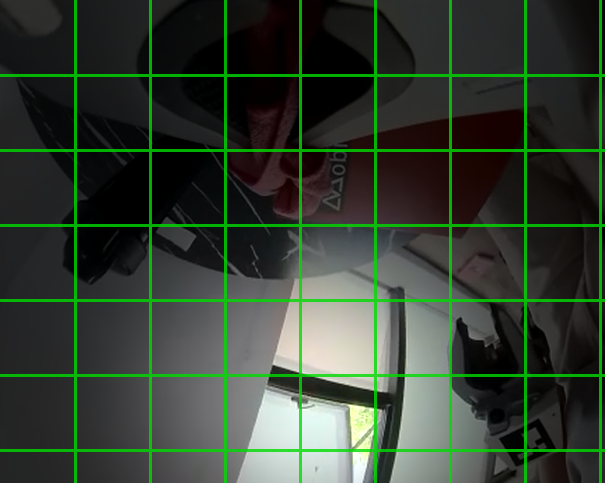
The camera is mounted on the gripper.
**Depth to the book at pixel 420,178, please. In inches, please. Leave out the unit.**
8.4

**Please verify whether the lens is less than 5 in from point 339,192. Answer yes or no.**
No

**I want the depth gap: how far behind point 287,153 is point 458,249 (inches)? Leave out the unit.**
46.7

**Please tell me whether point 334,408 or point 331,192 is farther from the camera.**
point 334,408

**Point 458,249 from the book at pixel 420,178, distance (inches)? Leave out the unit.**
56.1

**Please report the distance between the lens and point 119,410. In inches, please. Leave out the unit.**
14.5

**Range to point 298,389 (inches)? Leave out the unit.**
36.4

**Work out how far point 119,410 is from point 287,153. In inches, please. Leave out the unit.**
31.3

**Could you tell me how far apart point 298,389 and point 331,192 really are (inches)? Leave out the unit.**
41.3

